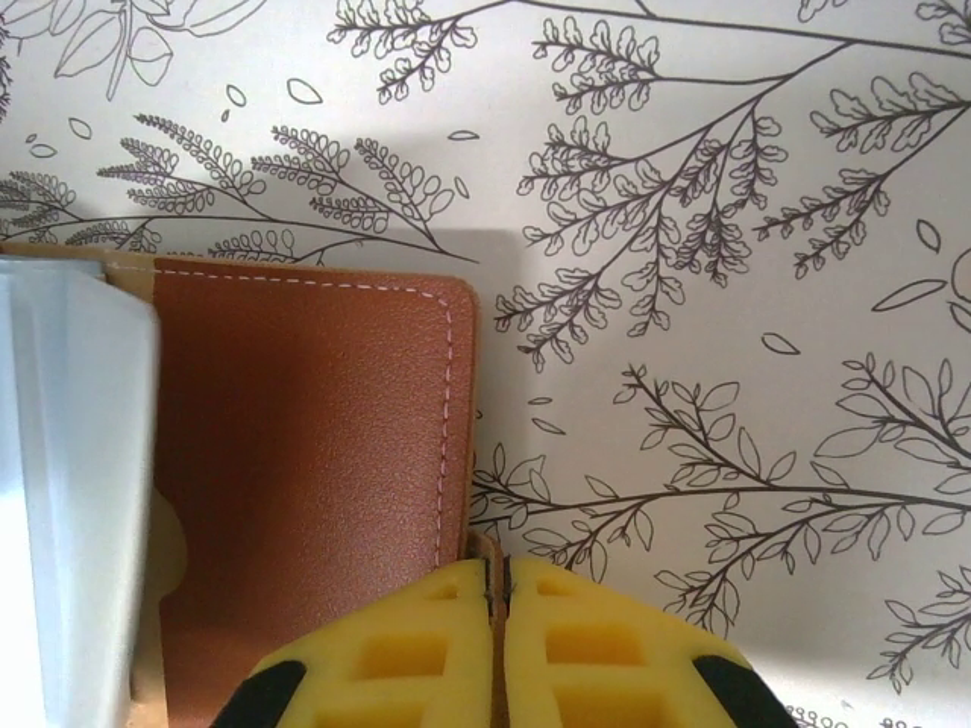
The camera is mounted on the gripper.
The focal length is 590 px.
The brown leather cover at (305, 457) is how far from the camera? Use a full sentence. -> Along the camera's viewing axis, the brown leather cover at (305, 457) is 3.9 inches out.
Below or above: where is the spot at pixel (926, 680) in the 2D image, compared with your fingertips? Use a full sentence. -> In the 2D image, the spot at pixel (926, 680) is below the fingertips.
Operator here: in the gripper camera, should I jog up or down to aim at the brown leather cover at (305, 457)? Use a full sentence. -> To aim directly at the brown leather cover at (305, 457), the end effector must shift, in its own camera frame, up.
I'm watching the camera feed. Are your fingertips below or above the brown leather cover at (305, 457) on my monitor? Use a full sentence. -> The fingertips appear below the brown leather cover at (305, 457) in the picture.
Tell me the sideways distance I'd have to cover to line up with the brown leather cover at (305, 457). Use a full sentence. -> Measured sideways from the fingers, the position of the brown leather cover at (305, 457) is 1.3 inches to the left.
